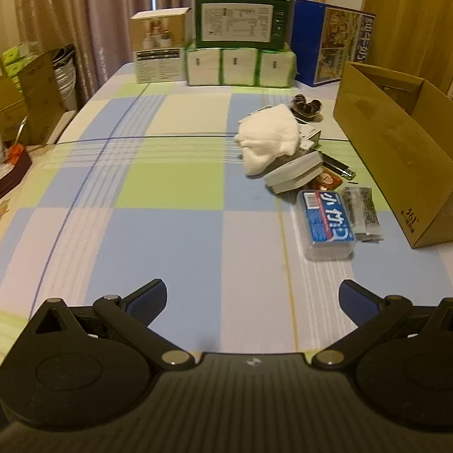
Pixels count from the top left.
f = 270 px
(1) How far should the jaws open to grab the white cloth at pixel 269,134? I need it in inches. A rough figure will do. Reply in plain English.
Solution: The white cloth at pixel 269,134 has a width of 3 inches.
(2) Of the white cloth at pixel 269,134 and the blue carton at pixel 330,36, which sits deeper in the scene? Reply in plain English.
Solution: Between the white cloth at pixel 269,134 and the blue carton at pixel 330,36, the greater distance from the camera belongs to the blue carton.
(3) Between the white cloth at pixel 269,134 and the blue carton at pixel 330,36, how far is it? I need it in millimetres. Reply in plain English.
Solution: A string stretched from the blue carton at pixel 330,36 to the white cloth at pixel 269,134 would measure 405 millimetres.
